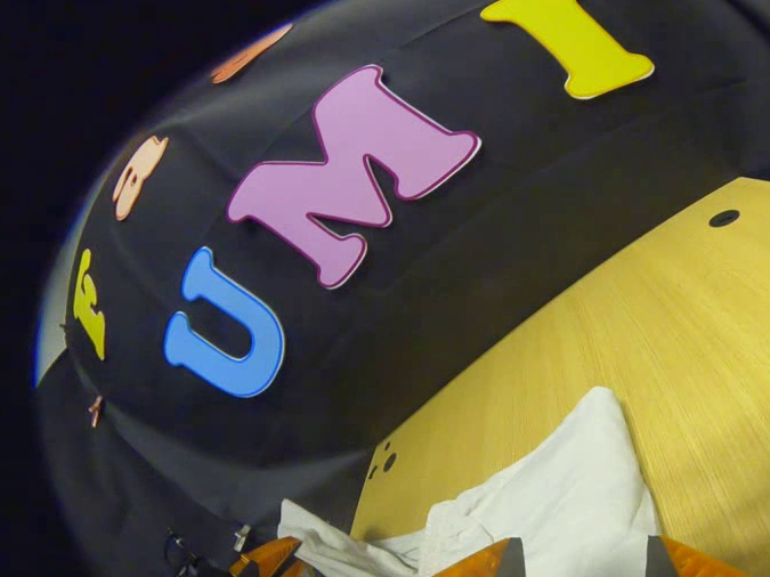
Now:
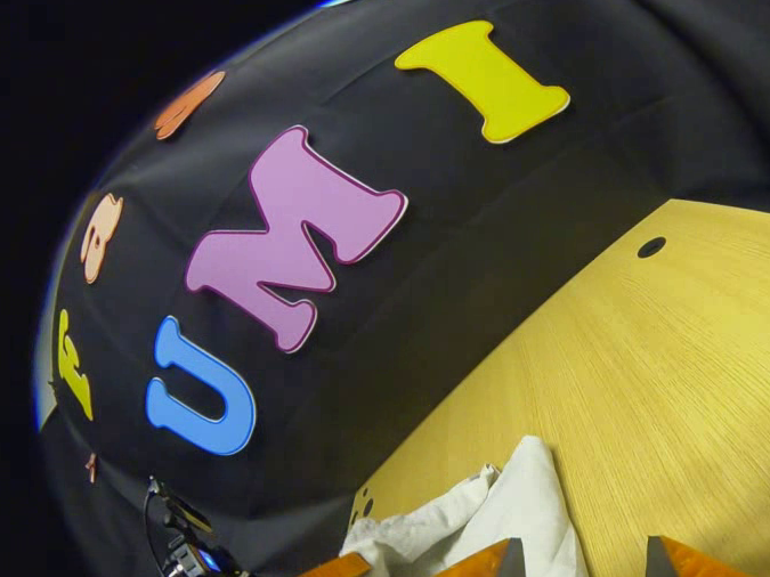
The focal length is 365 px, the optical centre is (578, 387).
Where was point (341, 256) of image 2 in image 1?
[402, 191]
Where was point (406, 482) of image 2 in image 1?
[435, 438]
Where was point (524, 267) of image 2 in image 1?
[591, 224]
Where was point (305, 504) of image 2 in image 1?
[321, 455]
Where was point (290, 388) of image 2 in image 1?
[324, 328]
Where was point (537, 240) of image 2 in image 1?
[608, 198]
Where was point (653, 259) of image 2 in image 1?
[726, 229]
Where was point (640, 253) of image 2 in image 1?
[712, 223]
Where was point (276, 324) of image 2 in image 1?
[321, 258]
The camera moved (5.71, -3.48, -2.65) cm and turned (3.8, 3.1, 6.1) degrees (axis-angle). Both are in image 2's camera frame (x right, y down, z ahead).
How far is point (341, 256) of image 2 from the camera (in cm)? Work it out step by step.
Same point in image 1: (402, 191)
Lens distortion: too large to triangulate
Depth ≈ 46.6 cm
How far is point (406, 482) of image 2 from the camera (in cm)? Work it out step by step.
Same point in image 1: (435, 438)
Lens distortion: too large to triangulate
Depth ≈ 67.0 cm
